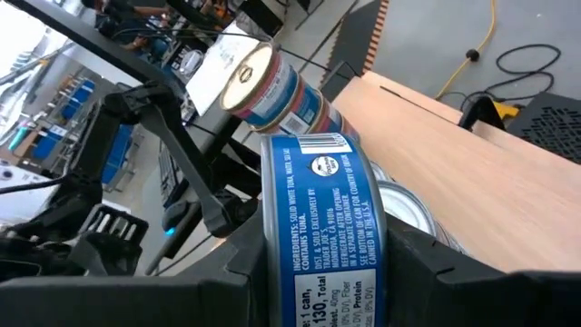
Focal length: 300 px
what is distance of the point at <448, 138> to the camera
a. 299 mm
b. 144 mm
a
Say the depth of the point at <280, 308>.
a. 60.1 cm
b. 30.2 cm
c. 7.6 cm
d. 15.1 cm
c
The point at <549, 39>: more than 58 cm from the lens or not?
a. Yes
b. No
a
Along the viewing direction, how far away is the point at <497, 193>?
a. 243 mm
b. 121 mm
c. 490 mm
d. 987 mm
a
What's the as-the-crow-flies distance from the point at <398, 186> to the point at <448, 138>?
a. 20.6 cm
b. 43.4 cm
a
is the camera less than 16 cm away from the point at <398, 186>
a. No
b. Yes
b
